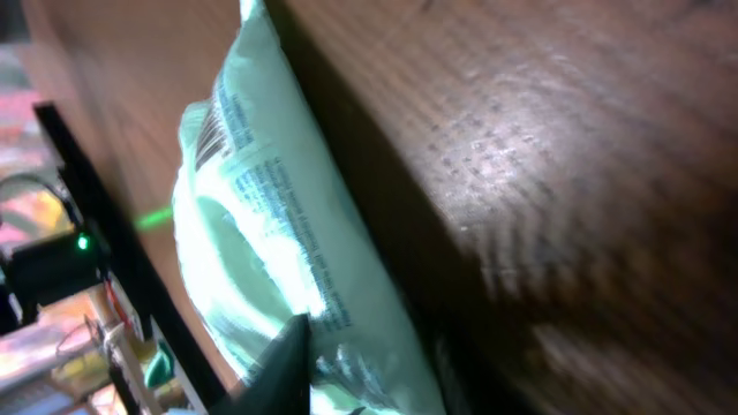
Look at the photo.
distance from camera to pixel (439,254), in inches?
around 3.4 inches

Which is closer to where the photo was taken from, pixel (35,338) or pixel (262,195)?
pixel (262,195)

What's the z-distance of pixel (450,106) from the camera, in inches?
around 2.8 inches

What's the camera depth reading for pixel (221,38), in inches?
around 4.8 inches

How far does the camera sit from pixel (601,295), in inches?
around 2.5 inches

Is pixel (436,378) in excess of 7.8 inches from the lens? Yes or no?
no

